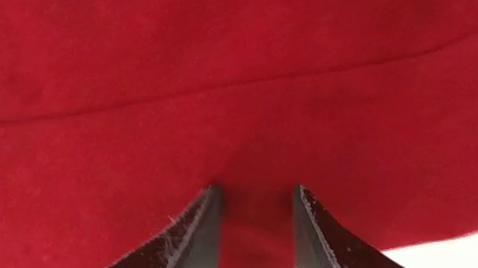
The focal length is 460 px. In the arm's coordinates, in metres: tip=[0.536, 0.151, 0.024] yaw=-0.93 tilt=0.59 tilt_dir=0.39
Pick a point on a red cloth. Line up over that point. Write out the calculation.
Red cloth: at (397, 33)
Going straight down, the gripper lands at: (254, 198)
Gap right in the image ≈ 0.045 m
Gap up in the image ≈ 0.052 m
Image right, in the arm's axes = (cos(yaw), sin(yaw)) = (cos(-0.93), sin(-0.93)) = (0.598, -0.802)
Image up, in the arm's axes = (-sin(yaw), cos(yaw)) = (0.802, 0.598)
Move = gap right * image right + gap up * image up = 0.045 * (0.598, -0.802) + 0.052 * (0.802, 0.598) = (0.069, -0.005) m
Goal = tip + move = (0.536, 0.151) + (0.069, -0.005) = (0.605, 0.146) m
Distance to move = sqrt(0.069^2 + (-0.005)^2) = 0.069 m
Lined up before moving (within 0.02 m)? 0.069 >= 0.02, so no
